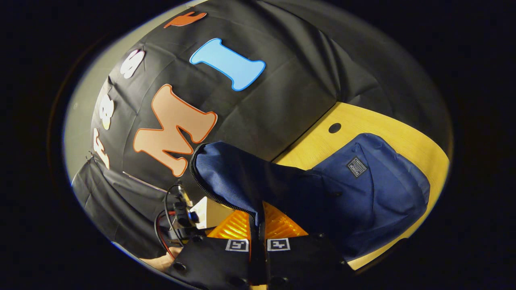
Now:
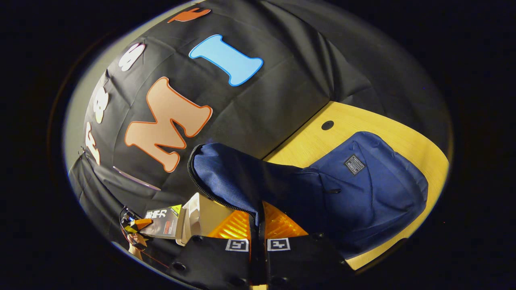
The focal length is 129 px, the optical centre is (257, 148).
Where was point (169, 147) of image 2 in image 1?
[176, 153]
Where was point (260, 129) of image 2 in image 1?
[266, 133]
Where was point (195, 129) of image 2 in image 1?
[201, 135]
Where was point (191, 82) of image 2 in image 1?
[194, 88]
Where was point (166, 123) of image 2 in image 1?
[172, 129]
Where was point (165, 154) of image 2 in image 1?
[174, 160]
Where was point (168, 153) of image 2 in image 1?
[176, 159]
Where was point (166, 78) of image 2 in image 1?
[169, 85]
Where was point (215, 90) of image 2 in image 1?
[219, 96]
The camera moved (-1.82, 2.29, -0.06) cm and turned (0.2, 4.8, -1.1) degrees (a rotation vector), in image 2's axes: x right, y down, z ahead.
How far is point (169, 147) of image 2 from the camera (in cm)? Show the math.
Same point in image 1: (176, 153)
Lens distortion: too large to triangulate
Estimated depth ≈ 47.7 cm
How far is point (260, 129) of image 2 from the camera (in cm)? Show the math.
Same point in image 1: (266, 133)
Lens distortion: small
Without the rotation = (266, 133) rotated by (-0.2, -4.8, 1.1) degrees = (255, 134)
Shift in x = 255 − 260 = -5 px, too small to triangulate
Estimated depth ≈ 53.4 cm
